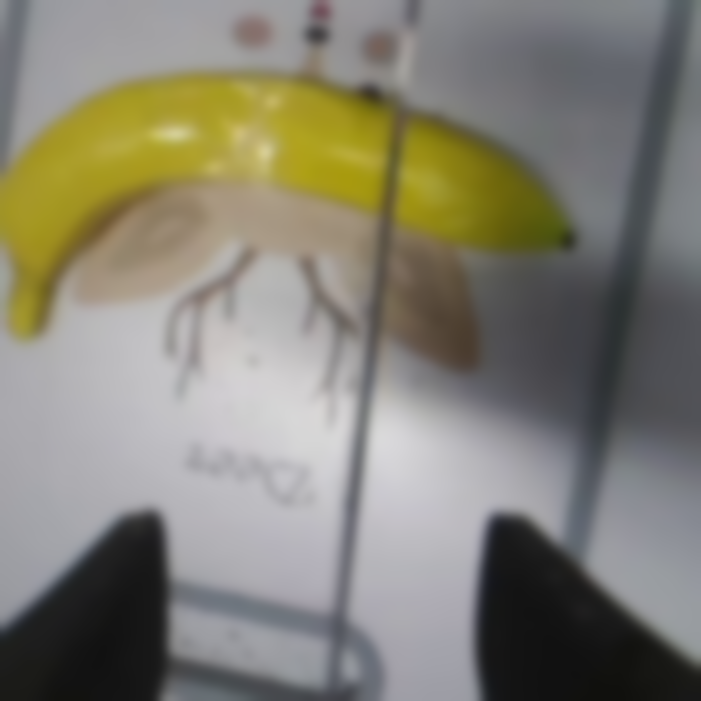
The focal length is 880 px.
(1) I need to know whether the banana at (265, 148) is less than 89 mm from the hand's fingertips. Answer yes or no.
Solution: no
